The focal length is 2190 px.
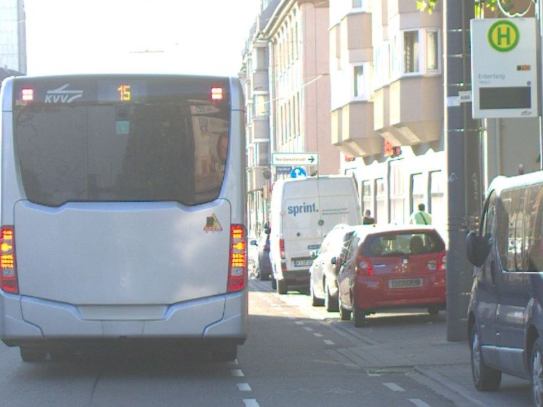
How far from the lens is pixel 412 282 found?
32.3 meters

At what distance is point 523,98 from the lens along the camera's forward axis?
75.9 ft

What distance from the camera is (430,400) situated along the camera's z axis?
19665 millimetres

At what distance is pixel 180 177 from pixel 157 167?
249mm

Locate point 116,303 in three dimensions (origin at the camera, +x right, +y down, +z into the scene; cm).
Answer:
(-153, 97, 2153)

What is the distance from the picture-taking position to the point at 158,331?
21512 millimetres

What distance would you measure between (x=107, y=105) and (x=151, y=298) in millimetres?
1946

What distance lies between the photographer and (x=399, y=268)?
3240 centimetres

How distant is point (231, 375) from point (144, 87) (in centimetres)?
318

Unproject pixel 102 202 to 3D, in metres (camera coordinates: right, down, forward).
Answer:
(-1.69, -0.01, 21.83)

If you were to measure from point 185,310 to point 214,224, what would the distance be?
2.92 feet

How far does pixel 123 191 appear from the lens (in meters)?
21.5

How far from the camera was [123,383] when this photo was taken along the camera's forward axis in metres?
21.2

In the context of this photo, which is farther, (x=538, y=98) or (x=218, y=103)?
(x=538, y=98)

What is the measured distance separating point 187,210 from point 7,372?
9.65 ft

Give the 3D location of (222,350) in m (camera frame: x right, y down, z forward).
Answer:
(-0.55, 1.62, 24.34)

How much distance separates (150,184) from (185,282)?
101 cm

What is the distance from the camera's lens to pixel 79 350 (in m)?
24.3

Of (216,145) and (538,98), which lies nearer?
(216,145)

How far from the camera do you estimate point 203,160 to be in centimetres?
2162
